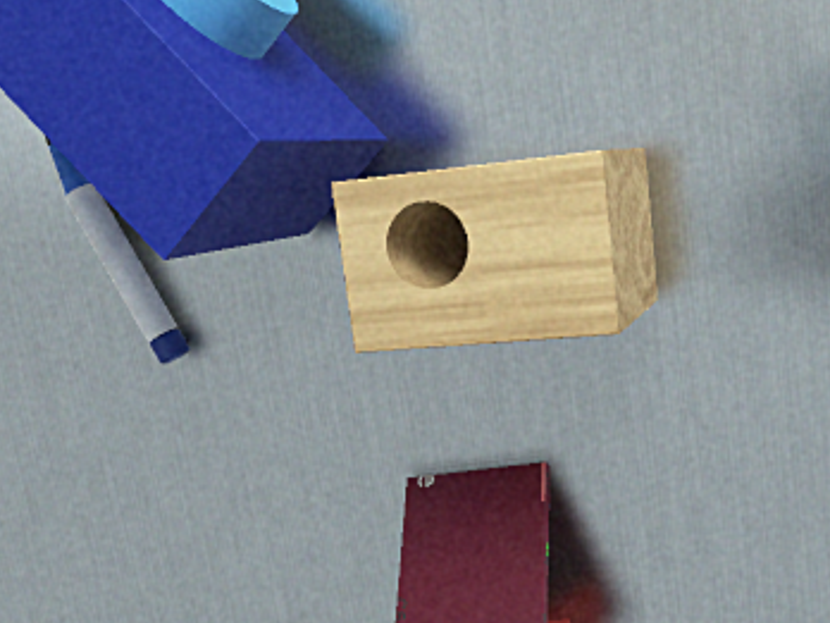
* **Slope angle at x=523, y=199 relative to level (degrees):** 0
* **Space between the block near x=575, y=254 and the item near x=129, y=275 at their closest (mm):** 101
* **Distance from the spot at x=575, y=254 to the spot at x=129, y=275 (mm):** 200
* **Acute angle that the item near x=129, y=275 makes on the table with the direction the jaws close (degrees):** 59
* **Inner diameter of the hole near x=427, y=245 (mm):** 26
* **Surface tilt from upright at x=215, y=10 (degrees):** 52
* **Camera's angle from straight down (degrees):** 22
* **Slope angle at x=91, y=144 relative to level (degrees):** 0
